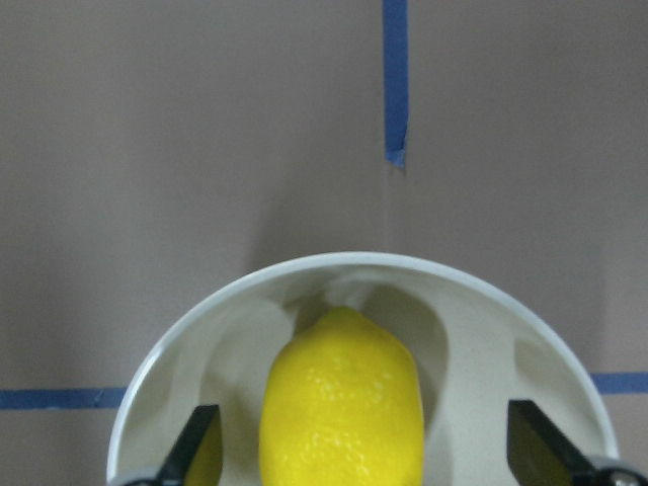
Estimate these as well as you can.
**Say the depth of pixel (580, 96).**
7.3 in

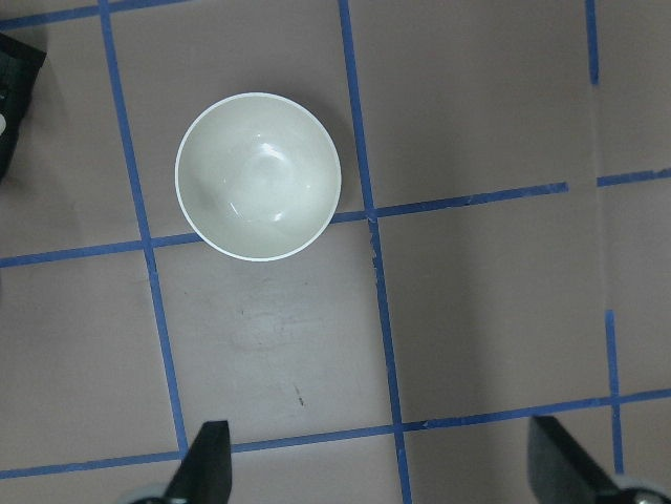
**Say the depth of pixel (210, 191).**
19.9 in

